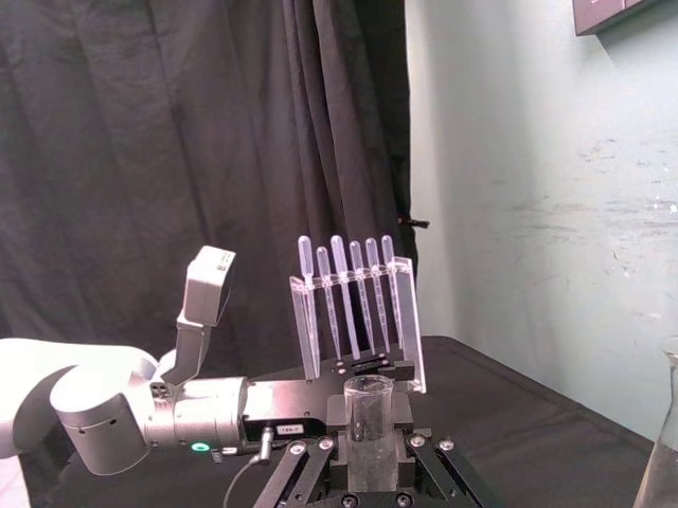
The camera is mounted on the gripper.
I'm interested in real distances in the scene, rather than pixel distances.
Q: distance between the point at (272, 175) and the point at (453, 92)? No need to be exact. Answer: approximately 527 millimetres
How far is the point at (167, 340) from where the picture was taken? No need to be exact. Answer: approximately 1165 millimetres
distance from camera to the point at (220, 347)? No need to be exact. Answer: approximately 1203 millimetres
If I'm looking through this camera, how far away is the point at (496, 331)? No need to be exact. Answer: approximately 1106 millimetres
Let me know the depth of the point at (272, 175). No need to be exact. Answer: approximately 1146 millimetres
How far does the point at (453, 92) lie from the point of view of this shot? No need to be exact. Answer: approximately 1083 millimetres
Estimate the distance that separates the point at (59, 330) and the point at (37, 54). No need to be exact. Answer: approximately 696 millimetres
